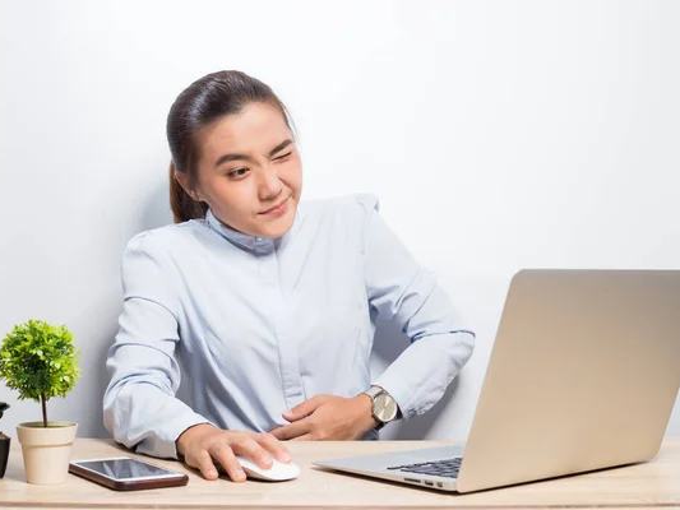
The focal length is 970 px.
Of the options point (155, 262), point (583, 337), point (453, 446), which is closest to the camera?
point (583, 337)

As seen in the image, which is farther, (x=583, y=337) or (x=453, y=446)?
(x=453, y=446)

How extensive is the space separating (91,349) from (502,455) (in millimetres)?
1344

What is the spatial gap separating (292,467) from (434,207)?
115 centimetres

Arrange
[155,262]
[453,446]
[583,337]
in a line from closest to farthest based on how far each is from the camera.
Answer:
[583,337] → [453,446] → [155,262]

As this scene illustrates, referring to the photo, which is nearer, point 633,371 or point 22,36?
point 633,371

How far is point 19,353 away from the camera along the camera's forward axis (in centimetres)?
107

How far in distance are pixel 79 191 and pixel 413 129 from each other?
0.75 metres

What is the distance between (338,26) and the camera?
7.04 ft

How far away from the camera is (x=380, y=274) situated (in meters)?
2.08

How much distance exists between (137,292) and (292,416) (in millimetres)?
379

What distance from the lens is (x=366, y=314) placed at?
2.07m

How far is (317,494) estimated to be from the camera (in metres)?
1.02

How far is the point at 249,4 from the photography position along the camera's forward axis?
2134 mm

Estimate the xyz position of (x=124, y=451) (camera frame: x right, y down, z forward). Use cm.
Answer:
(-30, 28, 136)

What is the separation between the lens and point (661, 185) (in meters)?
2.20

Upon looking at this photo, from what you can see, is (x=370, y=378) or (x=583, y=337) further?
(x=370, y=378)

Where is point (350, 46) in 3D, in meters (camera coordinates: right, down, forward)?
(0.02, -0.46, 2.15)

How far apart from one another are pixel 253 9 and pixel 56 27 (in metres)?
0.43

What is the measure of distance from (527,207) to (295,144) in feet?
1.95

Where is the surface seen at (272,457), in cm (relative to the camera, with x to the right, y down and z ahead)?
(-8, 24, 113)

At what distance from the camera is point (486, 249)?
2188mm

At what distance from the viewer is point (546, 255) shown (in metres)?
2.20
